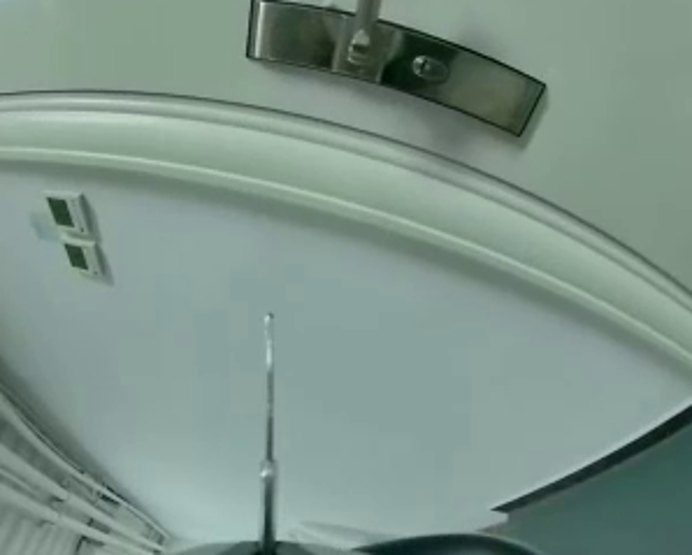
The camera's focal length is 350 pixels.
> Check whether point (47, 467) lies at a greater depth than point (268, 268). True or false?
True.
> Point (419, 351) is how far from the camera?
About 66.7cm.
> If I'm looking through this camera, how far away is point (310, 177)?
About 46.8cm.
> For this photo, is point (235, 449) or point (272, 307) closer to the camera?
Point (272, 307).
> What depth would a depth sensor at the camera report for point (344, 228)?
About 52.1cm.
